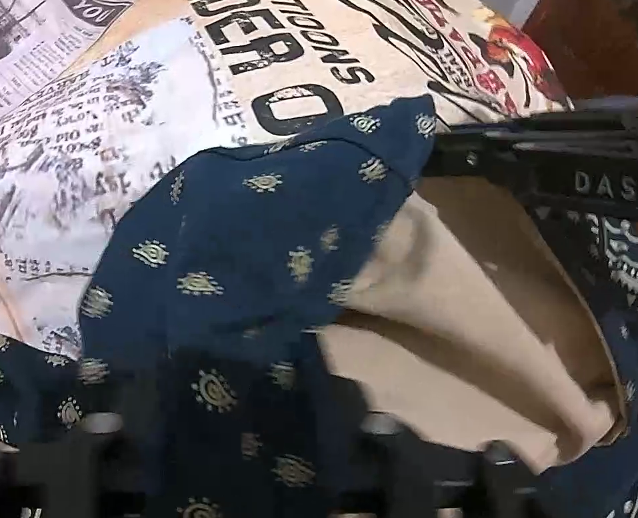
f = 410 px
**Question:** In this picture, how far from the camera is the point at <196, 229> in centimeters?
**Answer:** ~11.3 cm

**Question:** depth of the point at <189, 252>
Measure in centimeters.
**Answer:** ~11.1 cm

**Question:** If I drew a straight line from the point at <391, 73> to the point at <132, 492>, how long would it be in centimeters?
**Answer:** ~22.1 cm

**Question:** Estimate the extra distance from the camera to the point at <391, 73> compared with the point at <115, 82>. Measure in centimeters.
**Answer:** ~3.0 cm

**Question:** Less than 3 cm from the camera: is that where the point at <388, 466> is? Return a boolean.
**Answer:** false

